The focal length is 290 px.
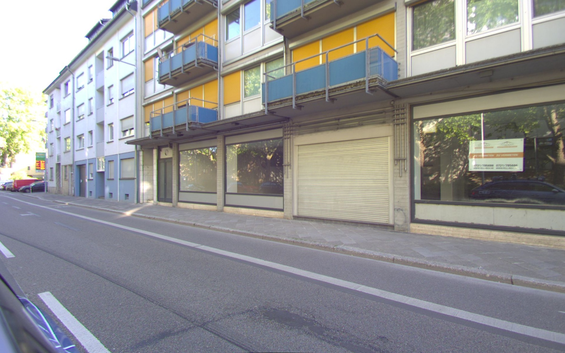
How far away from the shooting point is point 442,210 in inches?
289

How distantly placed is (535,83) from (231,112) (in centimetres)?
1009

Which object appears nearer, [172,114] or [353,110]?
[353,110]

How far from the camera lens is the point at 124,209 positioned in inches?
640

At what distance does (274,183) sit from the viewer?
21.6 meters

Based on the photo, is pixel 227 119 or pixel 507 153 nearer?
pixel 507 153

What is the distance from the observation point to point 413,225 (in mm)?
7752

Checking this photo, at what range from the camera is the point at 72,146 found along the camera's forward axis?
29.2m

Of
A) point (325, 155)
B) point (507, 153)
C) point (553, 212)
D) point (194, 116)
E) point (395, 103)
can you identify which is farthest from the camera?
point (194, 116)

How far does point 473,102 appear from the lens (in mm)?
6903

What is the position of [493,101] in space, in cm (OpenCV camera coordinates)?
(488, -164, 667)

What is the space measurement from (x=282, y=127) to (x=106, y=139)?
1821 cm

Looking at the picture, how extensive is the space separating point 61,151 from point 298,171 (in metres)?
32.7

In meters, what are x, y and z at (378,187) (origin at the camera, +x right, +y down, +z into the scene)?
(2.88, 0.34, 8.44)

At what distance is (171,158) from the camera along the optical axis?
1626 centimetres

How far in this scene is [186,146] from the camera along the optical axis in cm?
1529

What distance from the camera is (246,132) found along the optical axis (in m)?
12.2

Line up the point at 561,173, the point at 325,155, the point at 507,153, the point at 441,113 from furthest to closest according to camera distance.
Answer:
the point at 561,173 > the point at 325,155 > the point at 441,113 > the point at 507,153

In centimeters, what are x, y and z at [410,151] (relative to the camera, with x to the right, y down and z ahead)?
(349, -62, 776)

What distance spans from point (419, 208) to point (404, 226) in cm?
61

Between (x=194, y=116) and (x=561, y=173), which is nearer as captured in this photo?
(x=194, y=116)

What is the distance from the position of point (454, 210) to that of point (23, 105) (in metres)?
104

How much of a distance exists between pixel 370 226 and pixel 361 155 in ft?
6.73
